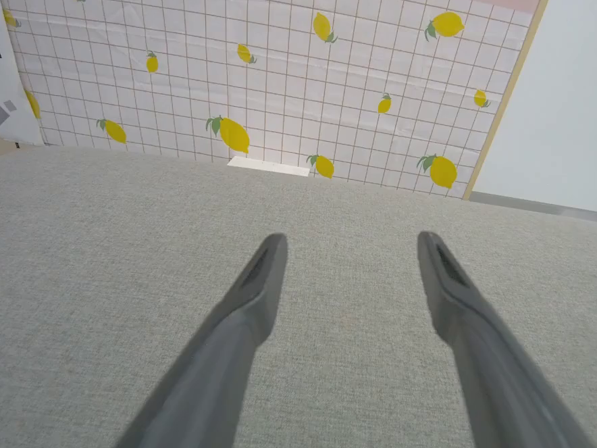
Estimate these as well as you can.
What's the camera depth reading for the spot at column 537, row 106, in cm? 90.4cm
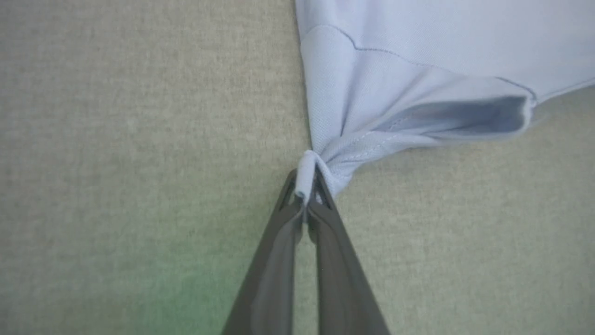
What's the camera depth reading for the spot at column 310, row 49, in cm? 13.2cm
